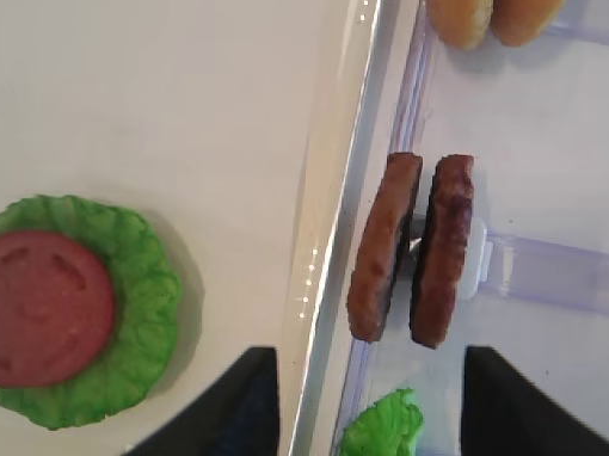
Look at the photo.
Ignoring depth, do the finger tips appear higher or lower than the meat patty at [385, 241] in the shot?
lower
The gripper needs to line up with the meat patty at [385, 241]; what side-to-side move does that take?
0.7 cm right
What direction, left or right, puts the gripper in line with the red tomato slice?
left
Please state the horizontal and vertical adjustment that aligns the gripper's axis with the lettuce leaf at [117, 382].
12.9 cm left, then 9.9 cm down
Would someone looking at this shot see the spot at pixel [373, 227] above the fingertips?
yes
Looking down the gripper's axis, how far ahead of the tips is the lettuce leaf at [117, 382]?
15.5 cm
